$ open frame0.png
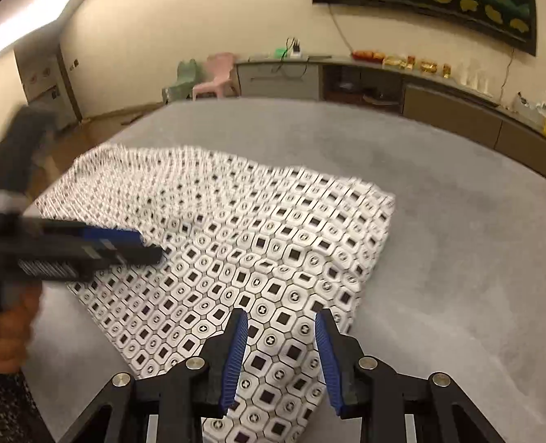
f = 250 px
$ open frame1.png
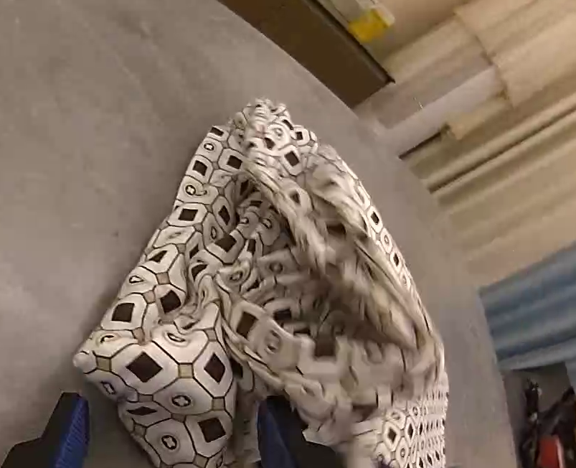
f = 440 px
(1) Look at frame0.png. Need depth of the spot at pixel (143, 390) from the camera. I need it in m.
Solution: 0.058 meters
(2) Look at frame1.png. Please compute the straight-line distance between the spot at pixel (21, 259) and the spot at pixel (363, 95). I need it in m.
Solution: 1.885 meters
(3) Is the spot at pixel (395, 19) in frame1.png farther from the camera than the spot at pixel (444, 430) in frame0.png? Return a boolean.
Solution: True
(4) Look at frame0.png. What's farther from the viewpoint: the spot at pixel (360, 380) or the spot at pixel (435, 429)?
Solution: The spot at pixel (360, 380)
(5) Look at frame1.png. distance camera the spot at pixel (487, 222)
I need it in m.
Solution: 1.963 meters
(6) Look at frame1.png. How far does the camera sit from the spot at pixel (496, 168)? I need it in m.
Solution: 1.939 meters
